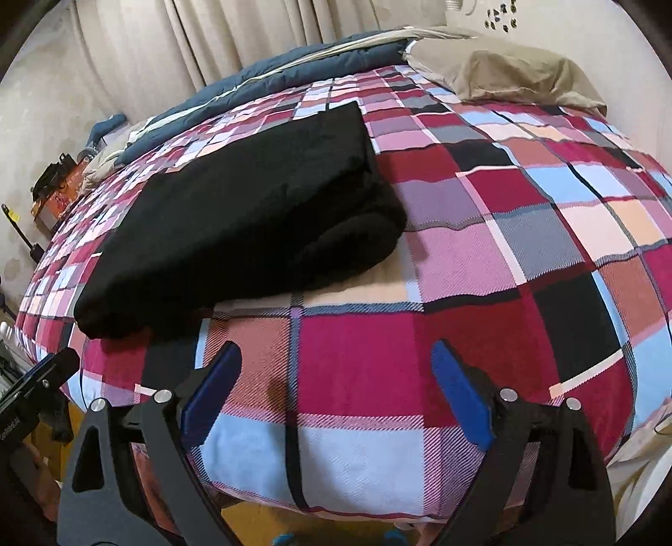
range offset point (361, 145) behind point (470, 472): 90 mm.
point (426, 451) distance from lens: 96 mm.
est. distance point (422, 372) to point (426, 451): 42 mm.
foreground pick, point (314, 488) vs point (472, 416): Point (472, 416).
viewer distance to point (319, 385): 130 mm.
lens-to-point (422, 372) distance: 121 mm.
